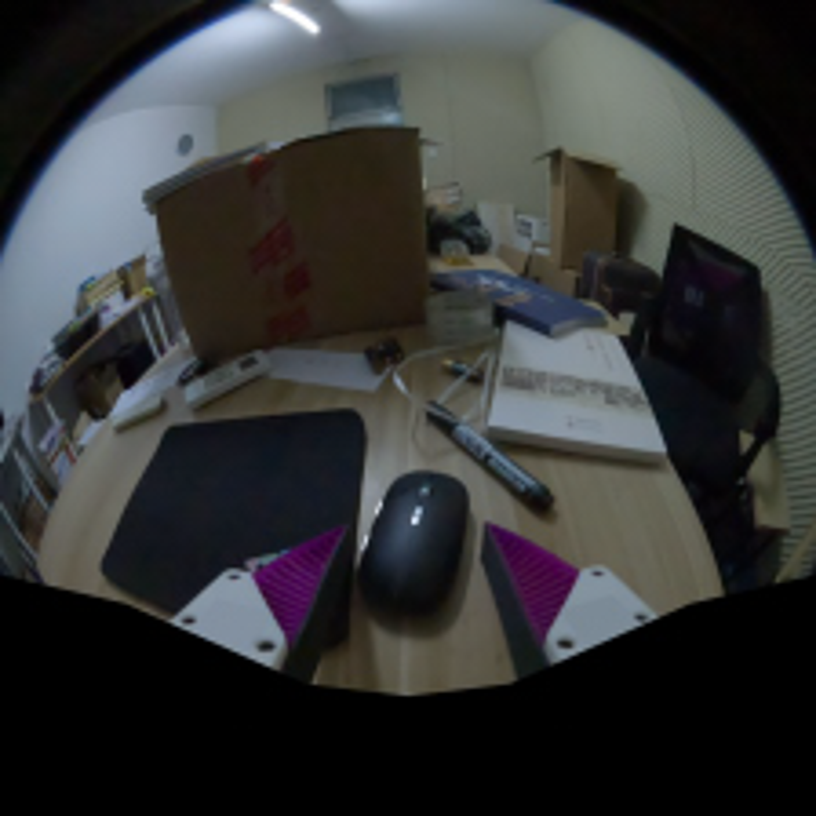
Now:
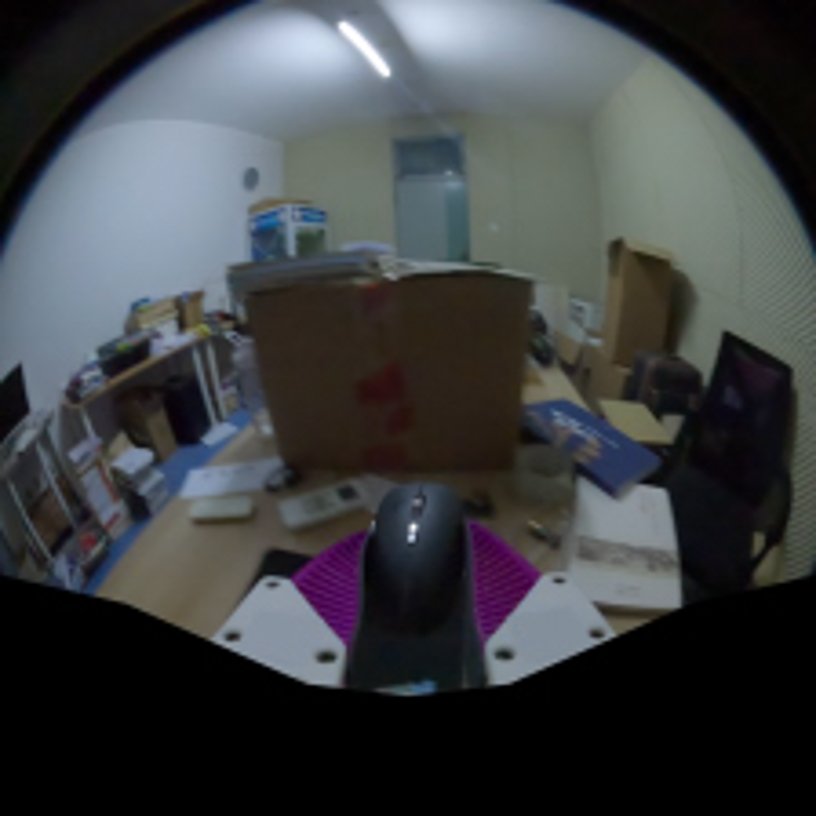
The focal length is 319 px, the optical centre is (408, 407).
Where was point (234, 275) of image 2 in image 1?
[146, 196]
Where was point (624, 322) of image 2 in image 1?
[569, 226]
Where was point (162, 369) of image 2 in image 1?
[112, 339]
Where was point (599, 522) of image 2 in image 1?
[532, 356]
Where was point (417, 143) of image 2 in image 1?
[350, 85]
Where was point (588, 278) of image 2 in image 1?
[533, 196]
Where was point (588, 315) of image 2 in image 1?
[535, 229]
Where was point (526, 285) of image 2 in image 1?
[410, 131]
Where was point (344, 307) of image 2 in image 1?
[234, 183]
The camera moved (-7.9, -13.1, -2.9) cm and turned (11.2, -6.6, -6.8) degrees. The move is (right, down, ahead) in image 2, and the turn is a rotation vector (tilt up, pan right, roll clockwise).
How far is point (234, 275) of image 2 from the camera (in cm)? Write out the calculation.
In image 1: (146, 196)
Lens distortion: too large to triangulate
Depth by eye ≈ 42.9 cm
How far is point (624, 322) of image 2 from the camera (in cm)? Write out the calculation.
In image 1: (569, 226)
Lens distortion: too large to triangulate
Depth by eye ≈ 156.9 cm
